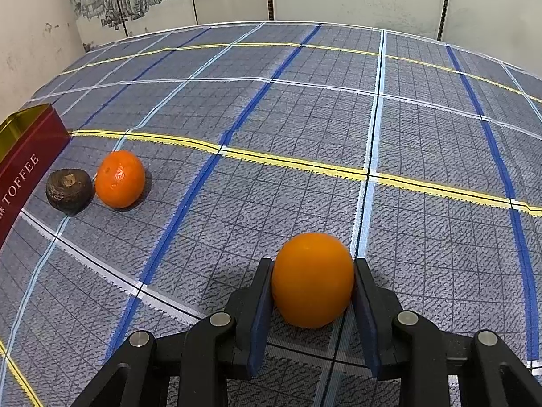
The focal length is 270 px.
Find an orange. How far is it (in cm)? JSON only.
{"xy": [311, 276], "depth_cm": 9.6}
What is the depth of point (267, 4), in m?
0.68
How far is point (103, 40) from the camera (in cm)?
105.2
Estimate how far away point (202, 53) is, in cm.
32.1
